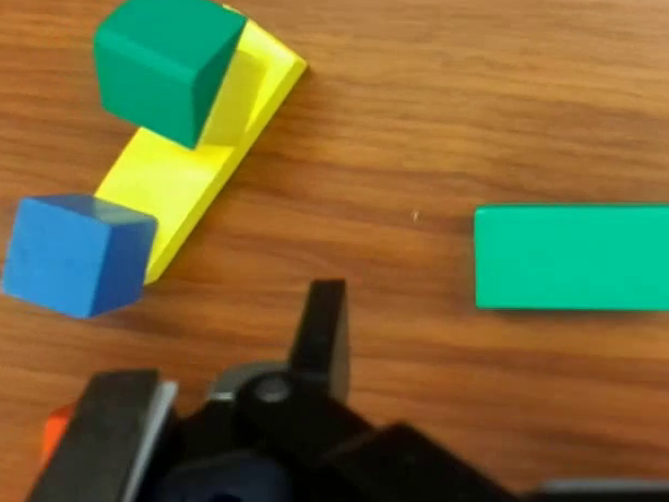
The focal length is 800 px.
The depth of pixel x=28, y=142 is 31 centimeters.
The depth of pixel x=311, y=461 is 10 centimeters.
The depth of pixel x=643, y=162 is 25 centimeters.
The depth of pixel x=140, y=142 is 28 centimeters.
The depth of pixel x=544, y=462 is 27 centimeters.
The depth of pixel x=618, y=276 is 23 centimeters.
